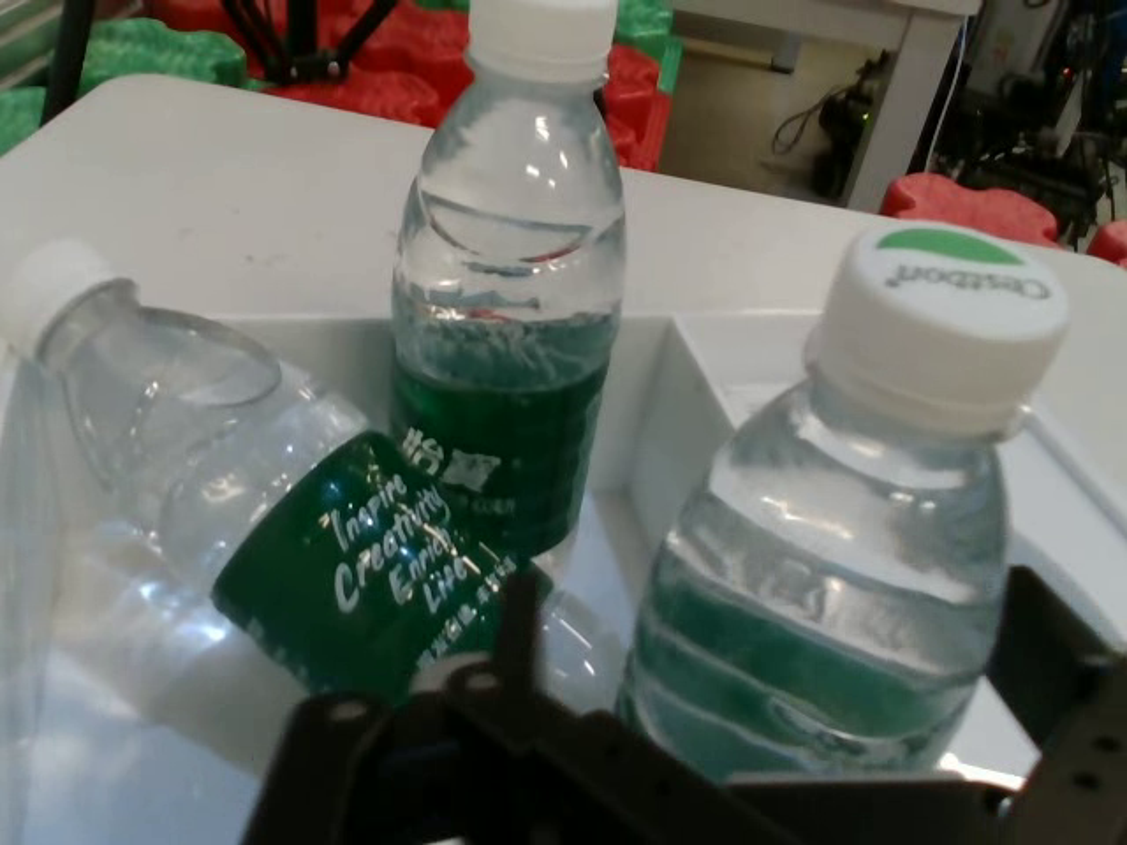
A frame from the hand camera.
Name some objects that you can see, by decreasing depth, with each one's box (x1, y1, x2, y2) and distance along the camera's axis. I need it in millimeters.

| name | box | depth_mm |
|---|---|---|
| green plastic object | [657, 37, 683, 95] | 993 |
| red plastic object | [354, 0, 474, 107] | 855 |
| red plastic object | [604, 44, 660, 137] | 846 |
| red plastic object | [620, 92, 673, 171] | 835 |
| green plastic object | [79, 18, 247, 97] | 788 |
| red plastic object | [606, 114, 637, 164] | 783 |
| red plastic object | [264, 69, 444, 127] | 772 |
| red plastic object | [880, 173, 1060, 248] | 739 |
| green plastic object | [0, 86, 46, 155] | 679 |
| white plastic tray | [0, 313, 1127, 845] | 290 |

